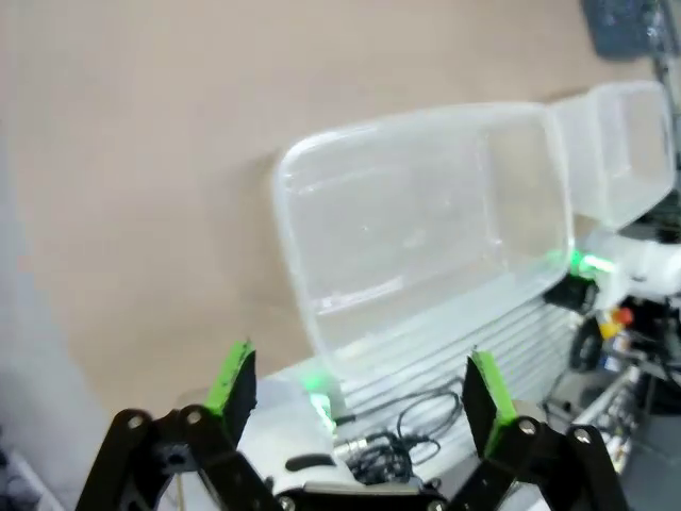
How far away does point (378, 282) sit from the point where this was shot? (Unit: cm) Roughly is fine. 43 cm.
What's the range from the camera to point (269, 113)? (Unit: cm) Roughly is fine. 35 cm.
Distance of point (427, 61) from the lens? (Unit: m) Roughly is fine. 0.41 m.
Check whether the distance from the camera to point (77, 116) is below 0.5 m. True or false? True.
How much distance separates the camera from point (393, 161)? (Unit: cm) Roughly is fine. 41 cm.
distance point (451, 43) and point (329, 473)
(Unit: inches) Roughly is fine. 21 in.
